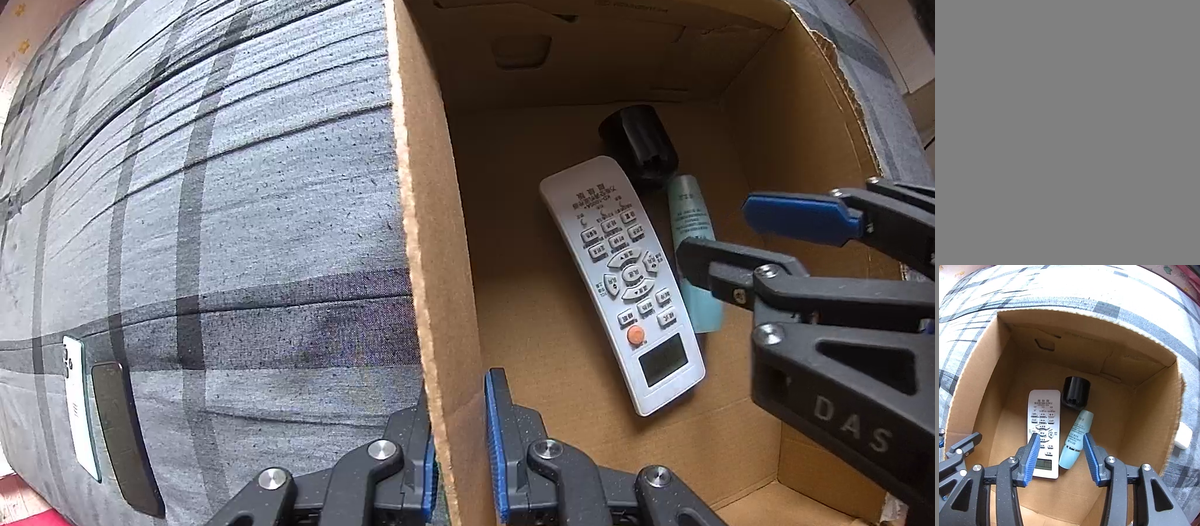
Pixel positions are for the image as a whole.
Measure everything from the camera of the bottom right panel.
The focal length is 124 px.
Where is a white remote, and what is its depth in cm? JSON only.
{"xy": [1044, 425], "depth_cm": 16.8}
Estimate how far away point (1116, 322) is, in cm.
8.5
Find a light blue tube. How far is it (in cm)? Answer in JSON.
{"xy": [1077, 438], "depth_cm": 16.1}
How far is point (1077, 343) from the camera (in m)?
0.13
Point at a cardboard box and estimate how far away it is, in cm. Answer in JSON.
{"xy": [970, 393], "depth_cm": 11.5}
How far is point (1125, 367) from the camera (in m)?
0.14
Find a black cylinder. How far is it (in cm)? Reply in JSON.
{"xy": [1075, 393], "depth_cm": 16.2}
